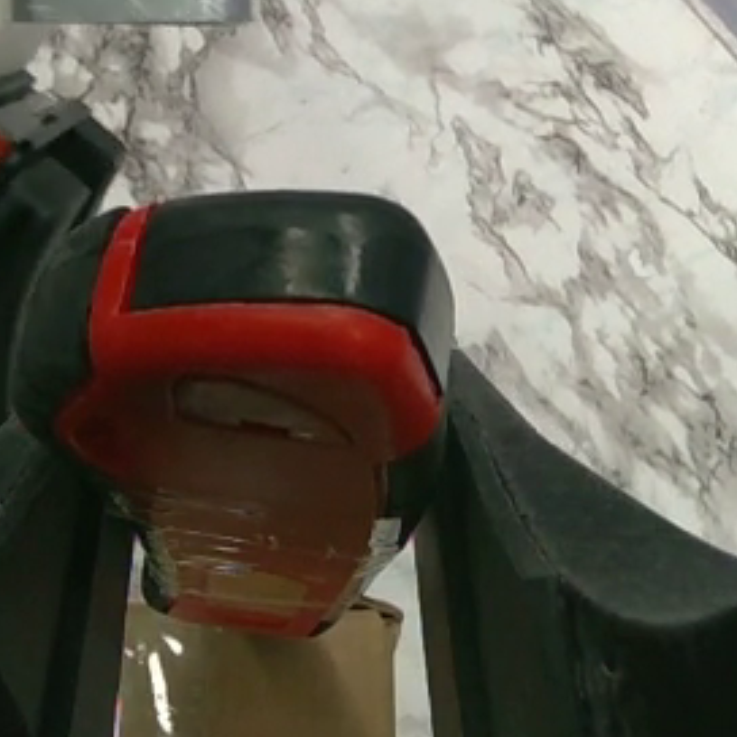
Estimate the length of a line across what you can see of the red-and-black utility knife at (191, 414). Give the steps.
True size ≈ 3.6 cm
Opposite edges: (17, 414), (443, 414)
Size in pixels = 443 − 17 = 426 px
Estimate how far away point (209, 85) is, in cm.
52.2
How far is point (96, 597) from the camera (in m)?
0.101
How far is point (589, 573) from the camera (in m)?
0.072
